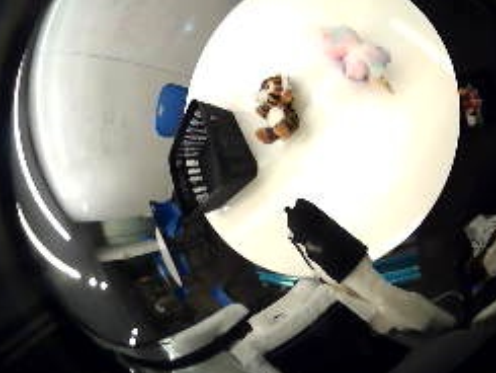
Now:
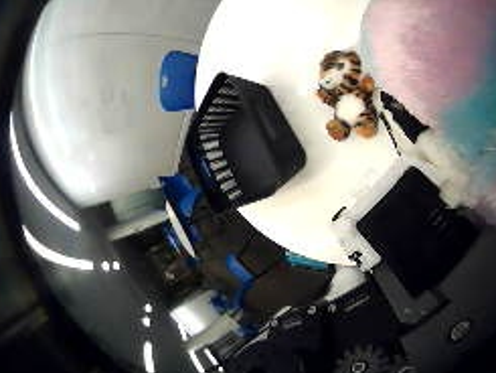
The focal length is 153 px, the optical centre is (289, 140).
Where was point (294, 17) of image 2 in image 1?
[252, 56]
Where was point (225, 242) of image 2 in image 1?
[214, 275]
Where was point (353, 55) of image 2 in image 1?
[277, 78]
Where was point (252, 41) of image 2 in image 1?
[224, 76]
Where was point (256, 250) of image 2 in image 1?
[243, 283]
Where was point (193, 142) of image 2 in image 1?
[175, 158]
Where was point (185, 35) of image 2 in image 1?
[182, 70]
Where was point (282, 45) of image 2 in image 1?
[243, 78]
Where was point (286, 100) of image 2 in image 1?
[244, 120]
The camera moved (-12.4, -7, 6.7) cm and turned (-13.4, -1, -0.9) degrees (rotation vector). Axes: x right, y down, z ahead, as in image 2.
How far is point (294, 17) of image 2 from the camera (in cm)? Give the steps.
Match in image 1: (252, 56)
Lens distortion: too large to triangulate
Depth ≈ 32.2 cm
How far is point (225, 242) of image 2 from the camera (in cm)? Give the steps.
Match in image 1: (214, 275)
Lens distortion: too large to triangulate
Depth ≈ 252.2 cm
